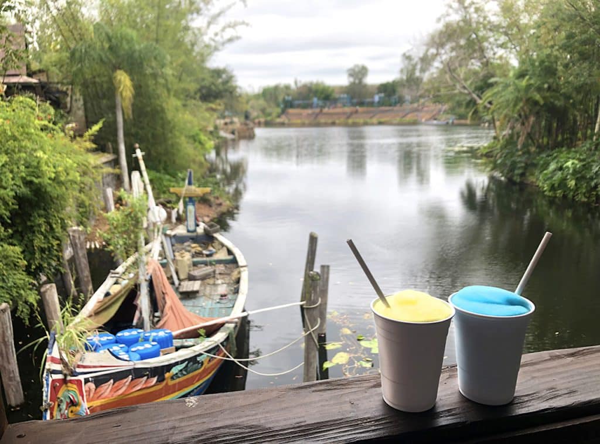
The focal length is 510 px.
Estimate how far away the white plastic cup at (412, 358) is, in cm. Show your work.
Opposite edges: (411, 289), (411, 412)
True size ≈ 17.6 cm
Size in the image = 412 − 289 = 123 px
Distance from the camera = focal length × true size ÷ size in the image = 510 × 17.6 ÷ 123 = 73.0 cm
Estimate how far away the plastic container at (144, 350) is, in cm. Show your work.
Opposite edges: (128, 353), (160, 348)
True size ≈ 22.4 cm
Size in the image = √((160 − 128)² + (353 − 348)²) = 32 px
Distance from the camera = focal length × true size ÷ size in the image = 510 × 22.4 ÷ 32 = 357.0 cm
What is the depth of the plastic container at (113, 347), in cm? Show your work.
Opposite edges: (98, 347), (128, 347)
True size ≈ 20.9 cm
Size in the image = 128 − 98 = 30 px
Distance from the camera = focal length × true size ÷ size in the image = 510 × 20.9 ÷ 30 = 355.3 cm
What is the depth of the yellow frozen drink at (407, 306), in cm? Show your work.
Opposite edges: (372, 302), (454, 311)
True size ≈ 12.2 cm
Size in the image = √((454 − 372)² + (311 − 302)²) = 82 px
Distance from the camera = focal length × true size ÷ size in the image = 510 × 12.2 ÷ 82 = 75.9 cm
